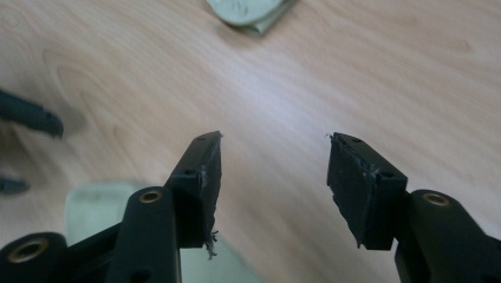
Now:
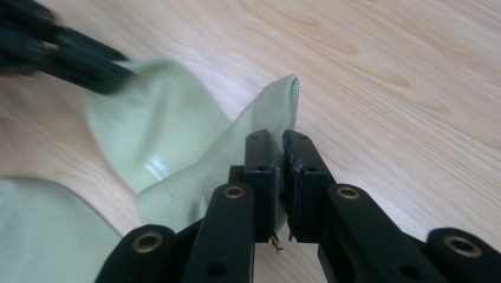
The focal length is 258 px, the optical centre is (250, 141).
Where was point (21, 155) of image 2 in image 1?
[134, 162]
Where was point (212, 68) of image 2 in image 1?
[307, 74]
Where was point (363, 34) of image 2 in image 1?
[475, 28]
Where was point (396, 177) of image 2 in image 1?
out of view
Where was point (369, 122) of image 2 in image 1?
[495, 126]
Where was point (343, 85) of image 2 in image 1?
[456, 86]
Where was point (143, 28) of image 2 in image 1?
[235, 38]
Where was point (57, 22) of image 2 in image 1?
moved
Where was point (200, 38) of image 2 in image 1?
[292, 44]
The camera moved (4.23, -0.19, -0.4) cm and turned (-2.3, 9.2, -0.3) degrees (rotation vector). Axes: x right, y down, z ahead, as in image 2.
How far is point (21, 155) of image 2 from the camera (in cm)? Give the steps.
Same point in image 1: (134, 162)
Lens distortion: small
Without the rotation = (134, 162) rotated by (2.3, -9.2, 0.3) degrees = (80, 152)
Shift in x = 80 - 21 = 59 px
Pixels from centre = 80 - 250 = -170 px
Depth = (focal length * move right - pixels from centre * move ahead) / shift = (258 * 4.23 - (-170) * (-0.4)) / 59 = (1091.34 - 68) / 59 = 1023.34 / 59 = 17.3 cm
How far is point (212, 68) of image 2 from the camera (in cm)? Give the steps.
Same point in image 1: (307, 74)
Lens distortion: small
Without the rotation = (307, 74) rotated by (2.3, -9.2, 0.3) degrees = (265, 65)
Shift in x = 265 - 212 = 53 px
Pixels from centre = 265 - 250 = 15 px
Depth = (focal length * move right - pixels from centre * move ahead) / shift = (258 * 4.23 - 15 * (-0.4)) / 53 = (1091.34 - (-6)) / 53 = 1097.34 / 53 = 20.7 cm
